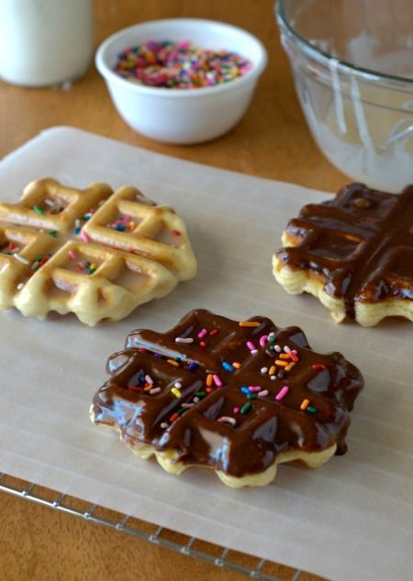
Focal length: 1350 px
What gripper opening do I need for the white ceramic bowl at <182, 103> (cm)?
8.1
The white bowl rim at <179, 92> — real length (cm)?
9.1
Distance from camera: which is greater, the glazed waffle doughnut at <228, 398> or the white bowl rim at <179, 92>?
white bowl rim
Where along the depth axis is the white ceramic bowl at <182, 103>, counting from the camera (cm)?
70.6
